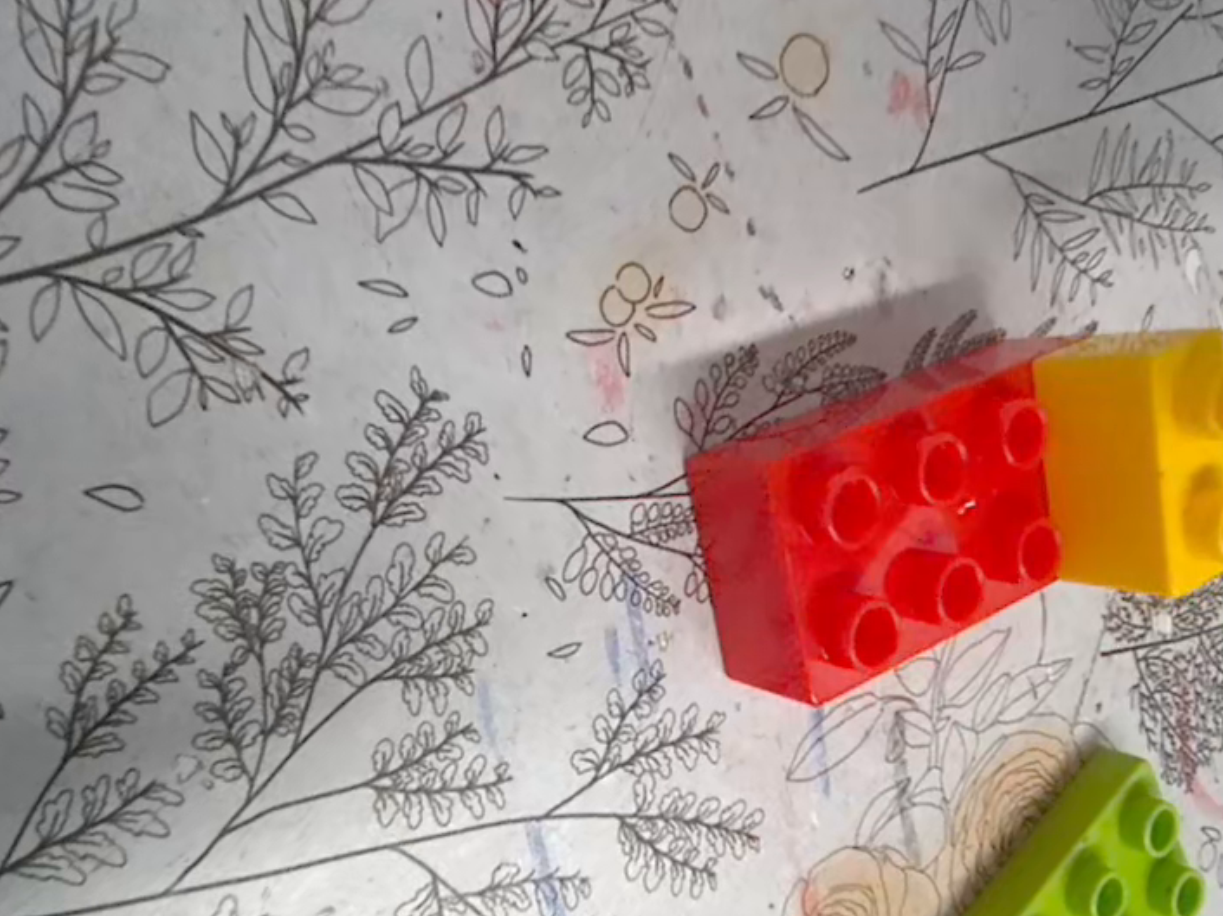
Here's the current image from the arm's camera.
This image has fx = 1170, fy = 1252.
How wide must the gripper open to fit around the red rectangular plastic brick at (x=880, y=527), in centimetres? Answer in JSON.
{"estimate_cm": 3.3}
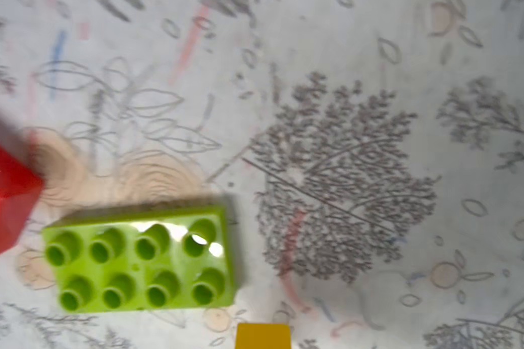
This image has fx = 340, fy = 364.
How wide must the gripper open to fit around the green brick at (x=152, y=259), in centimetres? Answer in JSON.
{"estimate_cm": 3.2}
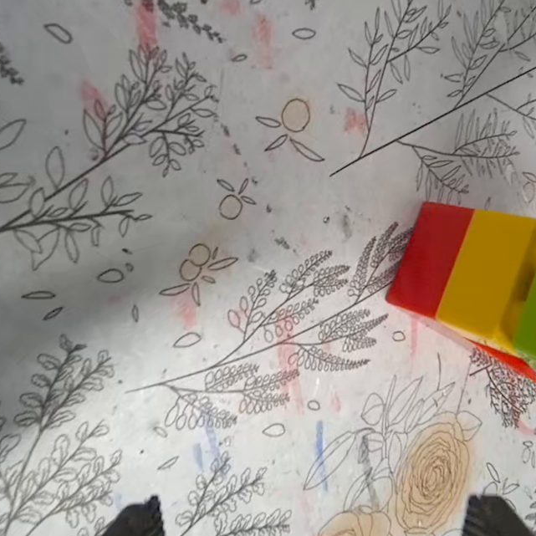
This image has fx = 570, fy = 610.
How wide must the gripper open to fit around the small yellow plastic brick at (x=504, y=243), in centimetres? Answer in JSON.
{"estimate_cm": 2.0}
